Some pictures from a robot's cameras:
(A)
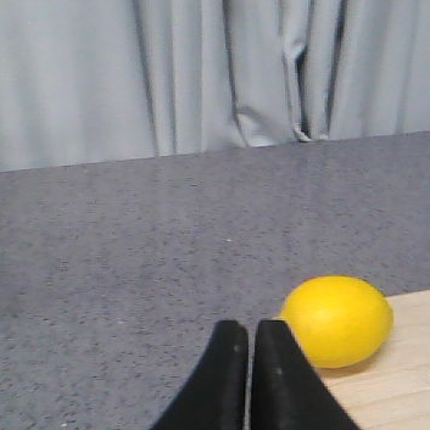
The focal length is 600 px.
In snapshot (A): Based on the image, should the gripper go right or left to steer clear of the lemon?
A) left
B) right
A) left
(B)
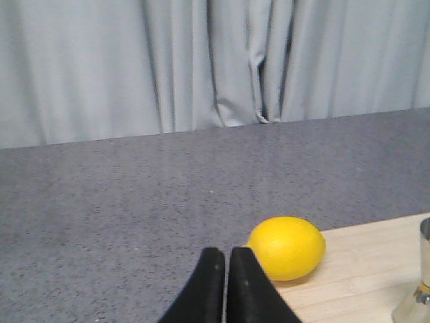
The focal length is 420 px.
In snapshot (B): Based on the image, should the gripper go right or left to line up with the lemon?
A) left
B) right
B) right
